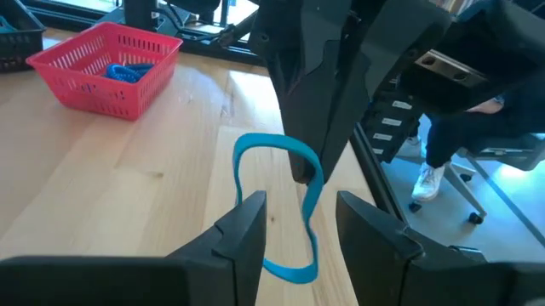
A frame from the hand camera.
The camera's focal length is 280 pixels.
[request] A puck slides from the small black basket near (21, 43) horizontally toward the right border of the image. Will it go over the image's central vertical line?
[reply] yes
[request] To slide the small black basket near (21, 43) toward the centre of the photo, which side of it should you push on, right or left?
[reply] left
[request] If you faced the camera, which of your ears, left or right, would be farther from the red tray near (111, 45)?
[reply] left
